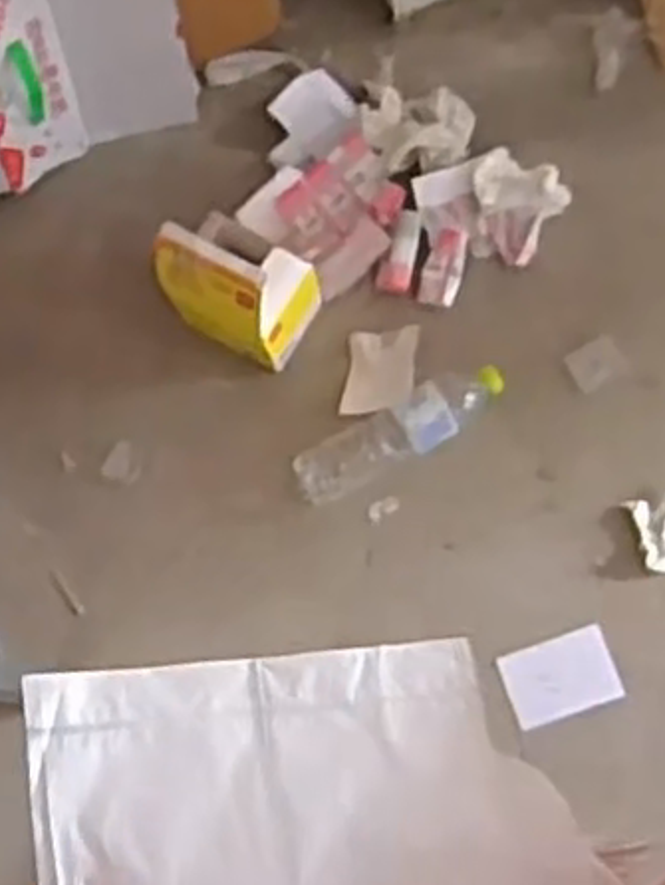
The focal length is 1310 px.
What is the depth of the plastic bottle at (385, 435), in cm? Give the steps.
Endpoints: (300, 491), (502, 374)
True size ≈ 25.4 cm
Size in the image = √((502 − 300)² + (491 − 374)²) = 233 px
Depth = focal length × true size / size in the image = 1310 × 25.4 / 233 = 142.8 cm
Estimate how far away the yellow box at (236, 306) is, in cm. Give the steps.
Endpoints: (154, 242), (311, 324)
True size ≈ 18.7 cm
Size in the image = √((311 − 154)² + (324 − 242)²) = 177 px
Depth = focal length × true size / size in the image = 1310 × 18.7 / 177 = 138.4 cm
